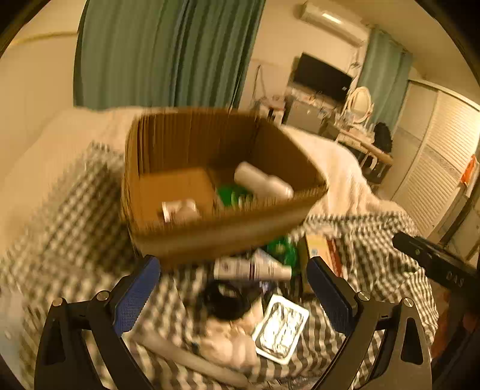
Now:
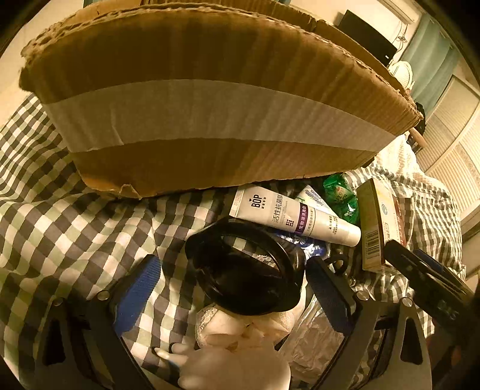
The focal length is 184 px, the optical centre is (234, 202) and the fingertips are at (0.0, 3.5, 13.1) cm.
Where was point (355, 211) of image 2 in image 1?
[291, 258]
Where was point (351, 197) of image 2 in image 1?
[287, 250]
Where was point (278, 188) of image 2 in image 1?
[241, 253]
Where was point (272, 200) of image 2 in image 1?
[234, 266]
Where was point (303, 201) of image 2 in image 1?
[255, 261]
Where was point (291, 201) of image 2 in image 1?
[244, 265]
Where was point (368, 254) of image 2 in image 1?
[305, 281]
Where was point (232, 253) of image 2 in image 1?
[220, 294]
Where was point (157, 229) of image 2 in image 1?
[177, 284]
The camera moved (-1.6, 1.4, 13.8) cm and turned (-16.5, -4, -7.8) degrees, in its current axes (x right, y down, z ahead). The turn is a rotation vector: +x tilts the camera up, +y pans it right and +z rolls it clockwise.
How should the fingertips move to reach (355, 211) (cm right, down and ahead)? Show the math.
Same point in image 1: (291, 258)
Lens distortion: too large to triangulate
Depth by eye ≈ 16.3 cm
Right of the camera ≈ 12.7 cm
Down from the camera ≈ 1.0 cm
From the fingertips = (right, down, depth) - fingertips = (12.7, 1.0, 16.3) - (0.0, 3.5, 13.1) = (12.7, -2.5, 3.2) cm
Between the fingers? no
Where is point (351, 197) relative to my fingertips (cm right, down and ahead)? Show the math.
Same point in image 1: (287, 250)
Lens distortion: too large to triangulate
Depth by eye ≈ 16.5 cm
Right of the camera ≈ 12.2 cm
Down from the camera ≈ -0.5 cm
From the fingertips = (right, down, depth) - fingertips = (12.2, -0.5, 16.5) - (0.0, 3.5, 13.1) = (12.2, -4.0, 3.4) cm
Between the fingers? no
